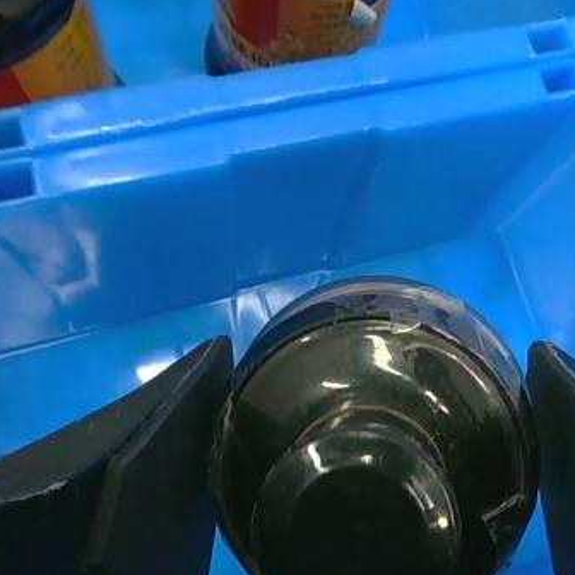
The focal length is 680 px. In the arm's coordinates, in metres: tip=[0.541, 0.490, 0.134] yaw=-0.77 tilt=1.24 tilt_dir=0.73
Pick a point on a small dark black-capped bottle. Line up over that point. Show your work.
Small dark black-capped bottle: at (375, 447)
Spot straight below the gripper: (382, 358)
Offset right in the picture ≈ -0.012 m
Offset up in the picture ≈ -0.025 m
Picture right, in the arm's axes = (cos(yaw), sin(yaw)) = (cos(-0.77), sin(-0.77)) = (0.718, -0.696)
Picture up, in the arm's axes = (-sin(yaw), cos(yaw)) = (0.696, 0.718)
Move = offset right × picture right + offset up × picture up = -0.012 × (0.718, -0.696) + (-0.025) × (0.696, 0.718) = (-0.026, -0.010) m
Goal = tip + move = (0.541, 0.490) + (-0.026, -0.010) = (0.515, 0.480) m
Length of the move = √((-0.026)² + (-0.010)²) = 0.028 m
Lined up already (within 0.02 m)? 0.028 ≥ 0.02, so no
